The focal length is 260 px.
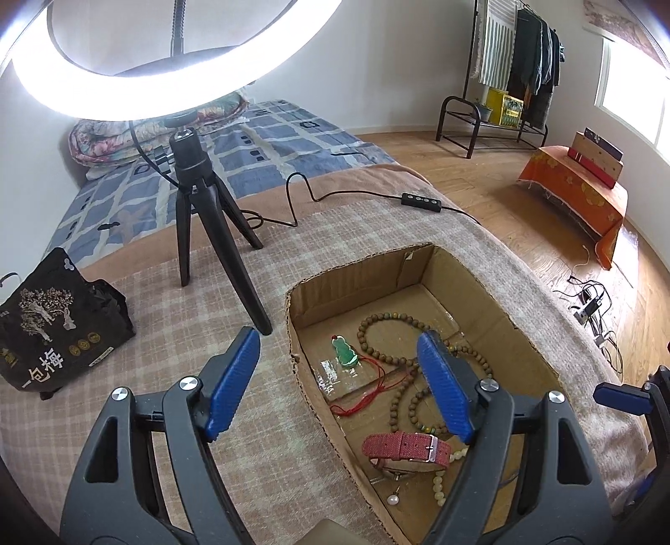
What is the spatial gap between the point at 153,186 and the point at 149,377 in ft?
1.702

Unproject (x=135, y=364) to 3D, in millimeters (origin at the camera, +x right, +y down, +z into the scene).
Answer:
(-225, 113, 208)

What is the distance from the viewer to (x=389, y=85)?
146.9cm

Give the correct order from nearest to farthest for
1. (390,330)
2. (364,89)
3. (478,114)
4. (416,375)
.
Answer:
1. (416,375)
2. (390,330)
3. (478,114)
4. (364,89)

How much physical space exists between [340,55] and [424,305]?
1.612 meters

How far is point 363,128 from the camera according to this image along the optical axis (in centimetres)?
164.7

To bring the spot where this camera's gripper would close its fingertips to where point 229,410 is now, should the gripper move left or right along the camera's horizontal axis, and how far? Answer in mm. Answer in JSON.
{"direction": "left", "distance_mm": 35}

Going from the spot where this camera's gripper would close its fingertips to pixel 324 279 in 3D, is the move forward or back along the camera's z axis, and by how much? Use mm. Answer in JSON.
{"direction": "forward", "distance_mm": 95}

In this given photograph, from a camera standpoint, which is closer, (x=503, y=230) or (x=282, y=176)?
(x=282, y=176)

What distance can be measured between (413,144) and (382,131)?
287 mm

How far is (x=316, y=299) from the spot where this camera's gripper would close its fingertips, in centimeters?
10.6

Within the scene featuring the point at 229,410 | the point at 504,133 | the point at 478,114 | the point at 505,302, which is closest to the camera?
the point at 229,410

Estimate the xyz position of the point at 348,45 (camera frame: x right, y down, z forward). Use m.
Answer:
(0.077, -1.340, 1.156)

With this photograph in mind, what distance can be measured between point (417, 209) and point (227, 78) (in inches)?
13.87

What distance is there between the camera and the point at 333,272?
0.226 meters

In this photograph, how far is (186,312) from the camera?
264mm

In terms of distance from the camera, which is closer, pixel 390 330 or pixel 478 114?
pixel 390 330

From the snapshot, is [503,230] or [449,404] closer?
[449,404]

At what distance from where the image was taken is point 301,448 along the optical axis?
17.3 centimetres

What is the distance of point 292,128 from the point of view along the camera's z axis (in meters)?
0.787

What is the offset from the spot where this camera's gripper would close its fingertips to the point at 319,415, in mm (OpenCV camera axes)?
(-10, 63, 17)

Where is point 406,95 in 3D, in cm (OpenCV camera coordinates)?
(52.6, -125.3, 157.0)

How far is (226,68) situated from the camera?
4.99 inches

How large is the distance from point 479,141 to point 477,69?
735 mm

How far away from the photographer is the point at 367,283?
0.833 ft

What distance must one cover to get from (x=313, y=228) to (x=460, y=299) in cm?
22.2

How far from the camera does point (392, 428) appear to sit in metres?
0.180
